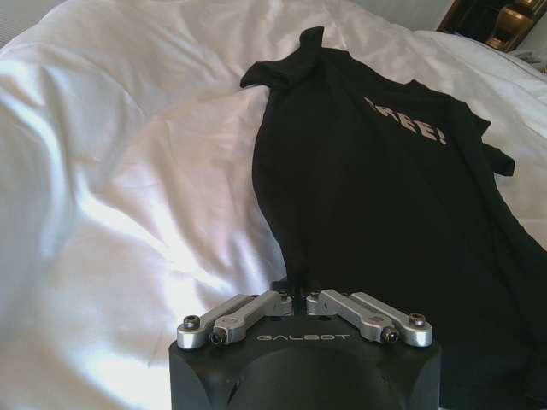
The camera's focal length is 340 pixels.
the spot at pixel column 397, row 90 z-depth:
66.1 cm
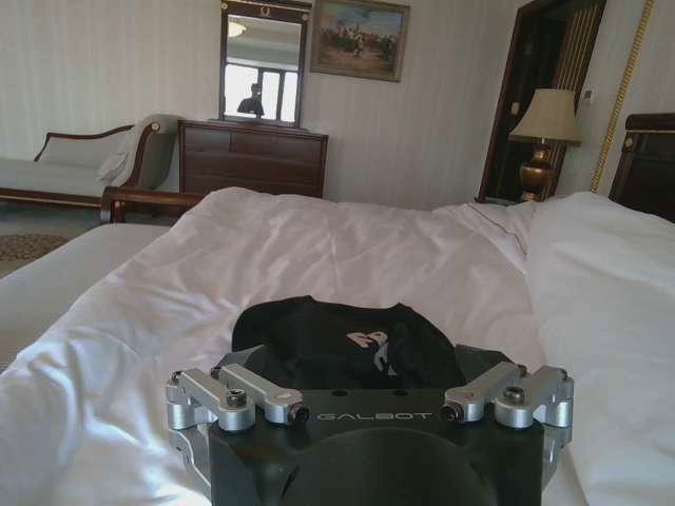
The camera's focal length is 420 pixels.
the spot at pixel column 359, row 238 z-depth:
133.6 cm
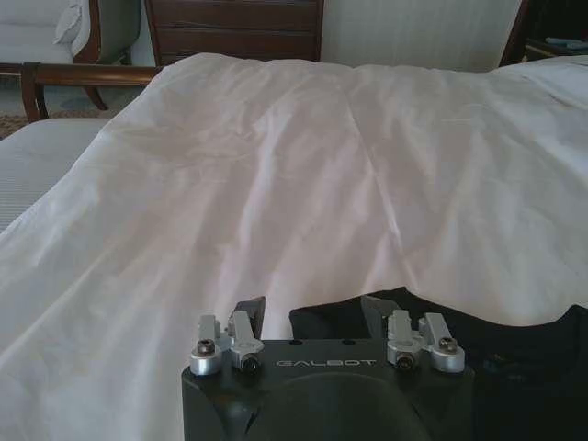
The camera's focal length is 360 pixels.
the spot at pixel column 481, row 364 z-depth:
30.4 cm
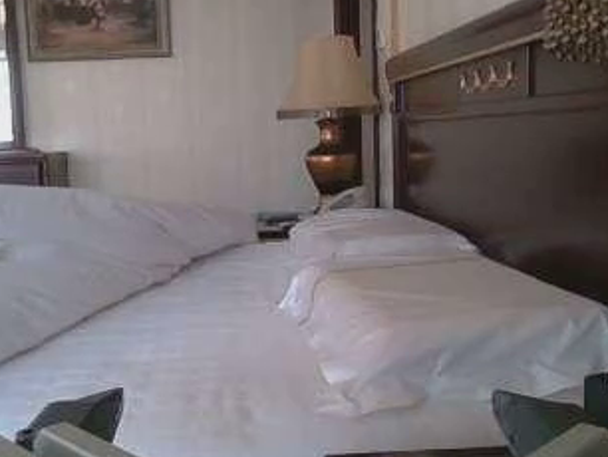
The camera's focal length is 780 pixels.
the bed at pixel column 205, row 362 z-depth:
125.5 cm
